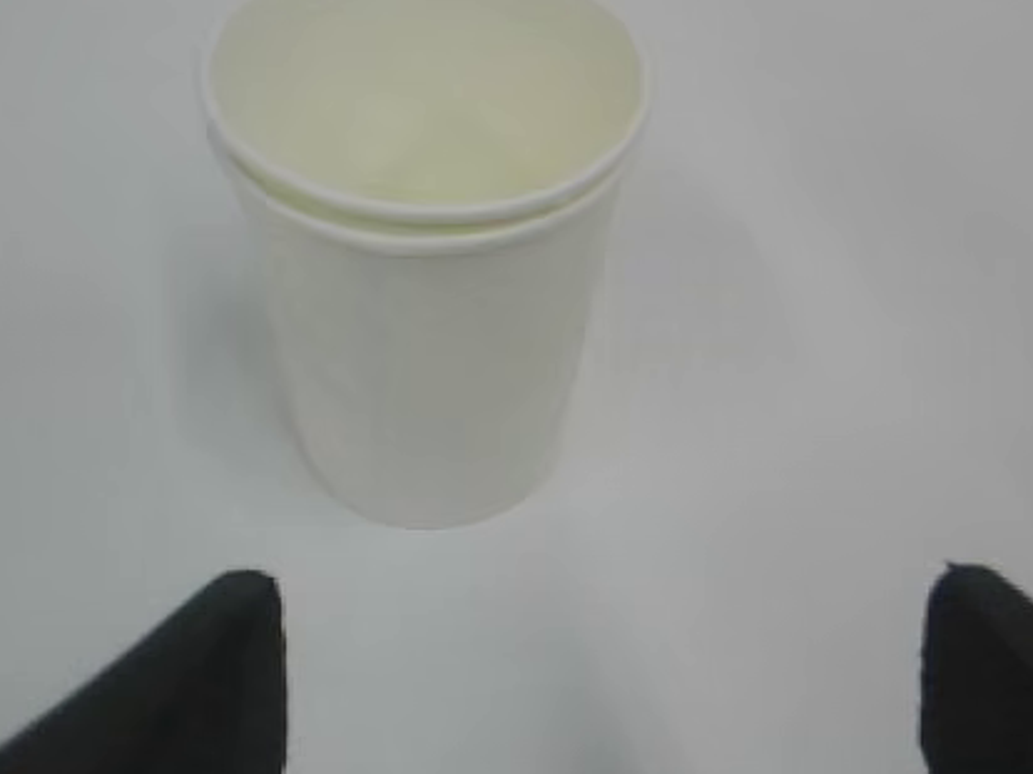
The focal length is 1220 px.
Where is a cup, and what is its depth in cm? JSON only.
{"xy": [426, 115], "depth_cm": 21.8}
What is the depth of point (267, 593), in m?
0.109
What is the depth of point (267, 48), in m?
0.194
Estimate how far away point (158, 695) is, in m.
0.089
